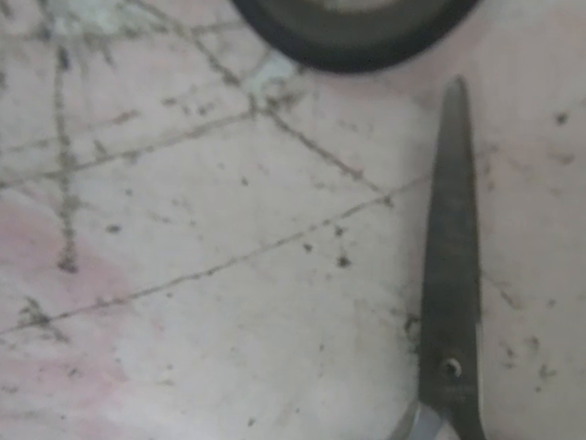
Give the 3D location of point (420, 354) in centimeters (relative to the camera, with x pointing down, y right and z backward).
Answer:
(2.1, 2.1, -7.6)

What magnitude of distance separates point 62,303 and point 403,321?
0.056 meters

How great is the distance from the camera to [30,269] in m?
0.084

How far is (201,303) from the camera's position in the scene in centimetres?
8.1

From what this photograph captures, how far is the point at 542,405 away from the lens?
7.7 centimetres

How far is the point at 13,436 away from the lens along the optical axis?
10.3 cm

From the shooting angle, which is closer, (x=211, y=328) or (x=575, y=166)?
(x=575, y=166)

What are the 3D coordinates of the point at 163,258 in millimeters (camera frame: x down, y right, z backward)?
(6, -19, -79)

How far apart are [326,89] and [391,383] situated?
0.156ft

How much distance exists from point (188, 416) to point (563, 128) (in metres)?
0.079

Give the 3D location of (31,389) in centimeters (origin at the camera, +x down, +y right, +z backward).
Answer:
(3.0, -4.7, -9.6)

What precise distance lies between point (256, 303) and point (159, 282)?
15mm

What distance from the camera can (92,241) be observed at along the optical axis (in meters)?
0.080

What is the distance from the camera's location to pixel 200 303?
3.19 inches

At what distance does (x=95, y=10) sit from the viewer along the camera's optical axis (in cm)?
6.5

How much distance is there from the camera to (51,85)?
71 millimetres

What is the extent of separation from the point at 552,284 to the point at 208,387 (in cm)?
6.1

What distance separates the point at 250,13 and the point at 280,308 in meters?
0.041

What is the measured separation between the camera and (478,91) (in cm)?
5.9
